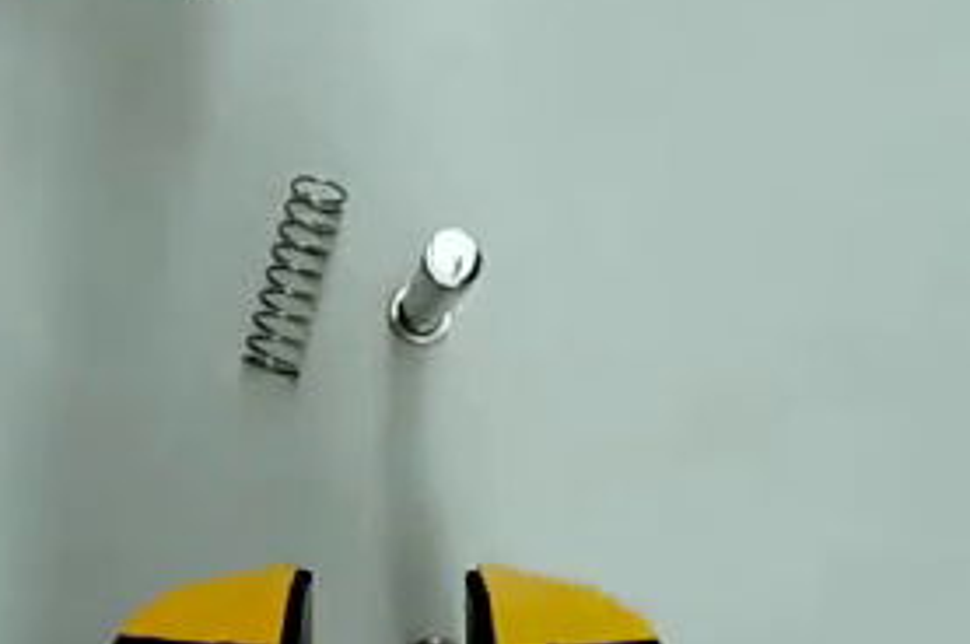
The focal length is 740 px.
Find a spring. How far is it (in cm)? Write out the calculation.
Pixel: (302, 236)
Endpoints: (269, 369), (321, 180)
Span in pixels = √((321 − 269)² + (369 − 180)²) = 196 px
Actual span ≈ 5.4 cm
Distance = focal length × actual span ÷ span in pixels = 740 × 5.4 ÷ 196 = 20.4 cm
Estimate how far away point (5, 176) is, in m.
0.199
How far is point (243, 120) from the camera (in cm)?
21.0
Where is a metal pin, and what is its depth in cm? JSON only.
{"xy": [442, 288], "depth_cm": 14.3}
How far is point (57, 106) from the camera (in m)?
0.207
